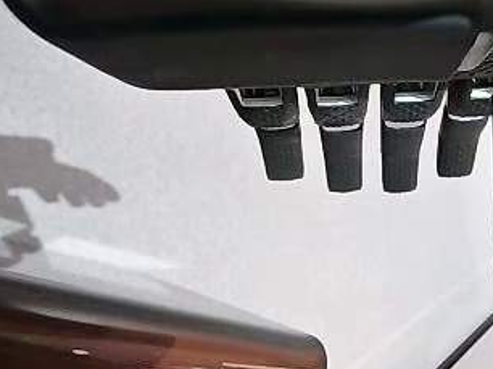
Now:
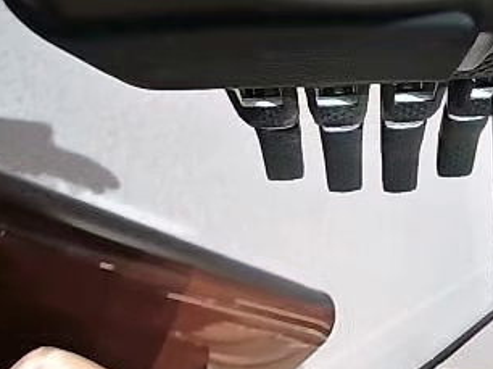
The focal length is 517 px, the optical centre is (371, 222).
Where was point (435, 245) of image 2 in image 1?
[431, 251]
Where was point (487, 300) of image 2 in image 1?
[488, 301]
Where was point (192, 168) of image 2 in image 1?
[172, 200]
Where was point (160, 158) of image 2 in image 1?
[137, 193]
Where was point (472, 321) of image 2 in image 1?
[474, 324]
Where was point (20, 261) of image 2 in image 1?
out of view
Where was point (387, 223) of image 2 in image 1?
[380, 234]
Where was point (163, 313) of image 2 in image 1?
out of view
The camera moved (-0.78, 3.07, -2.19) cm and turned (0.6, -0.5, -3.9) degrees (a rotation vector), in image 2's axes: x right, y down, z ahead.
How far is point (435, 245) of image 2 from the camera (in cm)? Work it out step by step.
Same point in image 1: (431, 251)
Lens distortion: small
Without the rotation = (431, 251) rotated by (-0.6, 0.5, 3.9) degrees = (433, 261)
Parallax in y = 261 − 245 = 16 px
Pixels from centre = 261 − 222 = 39 px
Depth = (focal length × move down − pixels from centre × move ahead) ÷ parallax = (517 × 3.07 − 39 × (-2.19)) ÷ 16 = (1587.19 − (-85.41)) ÷ 16 = 1672.6 ÷ 16 = 104.5 cm
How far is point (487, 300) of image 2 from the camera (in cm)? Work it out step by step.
Same point in image 1: (488, 301)
Lens distortion: small
Without the rotation = (488, 301) rotated by (-0.6, 0.5, 3.9) degrees = (487, 315)
Parallax in y = 315 − 300 = 15 px
Pixels from centre = 315 − 222 = 93 px
Depth = (focal length × move down − pixels from centre × move ahead) ÷ parallax = (517 × 3.07 − 93 × (-2.19)) ÷ 15 = (1587.19 − (-203.67)) ÷ 15 = 1790.86 ÷ 15 = 119.4 cm
